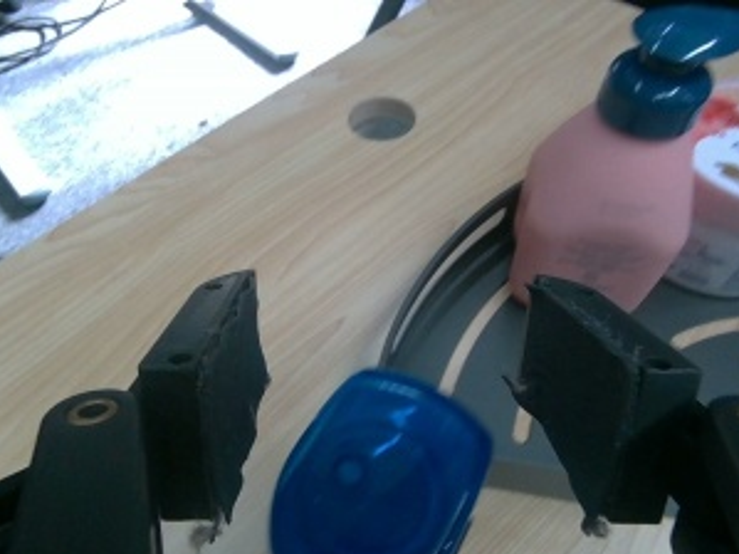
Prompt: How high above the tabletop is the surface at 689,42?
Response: 14.5 centimeters.

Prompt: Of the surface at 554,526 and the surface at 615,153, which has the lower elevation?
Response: The surface at 554,526.

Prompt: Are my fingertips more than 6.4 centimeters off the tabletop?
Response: Yes.

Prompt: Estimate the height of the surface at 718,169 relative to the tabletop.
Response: 7.1 centimeters.

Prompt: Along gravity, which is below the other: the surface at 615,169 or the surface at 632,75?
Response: The surface at 615,169.

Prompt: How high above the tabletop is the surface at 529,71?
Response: 0.0 centimeters.

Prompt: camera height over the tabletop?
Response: 25.8 centimeters.

